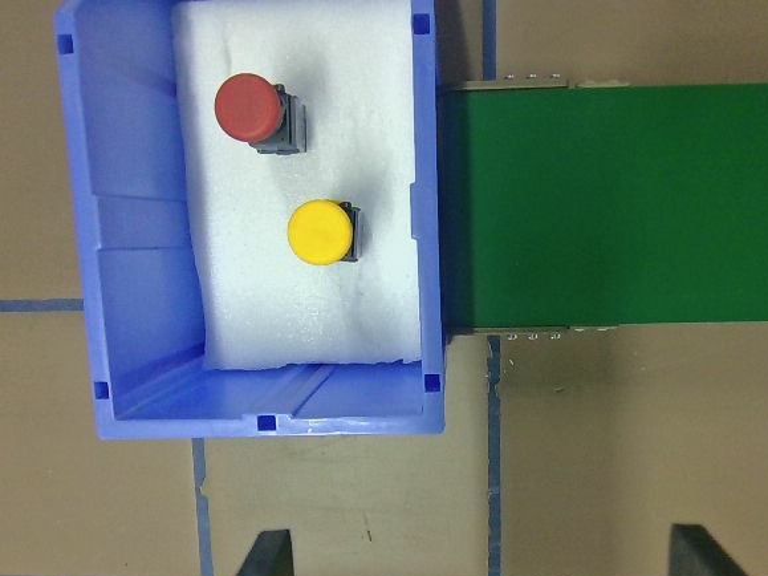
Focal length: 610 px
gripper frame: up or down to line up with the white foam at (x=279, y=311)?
You'd move up.
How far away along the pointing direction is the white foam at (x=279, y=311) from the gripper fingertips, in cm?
Something like 29.2 centimeters.
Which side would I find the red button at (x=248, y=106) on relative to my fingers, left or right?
Left.
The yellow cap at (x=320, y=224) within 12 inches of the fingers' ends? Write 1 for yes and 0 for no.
1
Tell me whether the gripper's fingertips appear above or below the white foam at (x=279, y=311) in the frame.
The gripper's fingertips appear below the white foam at (x=279, y=311) in the frame.
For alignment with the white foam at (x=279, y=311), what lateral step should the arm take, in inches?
Just about 4.8 inches left.
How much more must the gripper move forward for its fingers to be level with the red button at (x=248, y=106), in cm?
Roughly 21.1 centimeters.
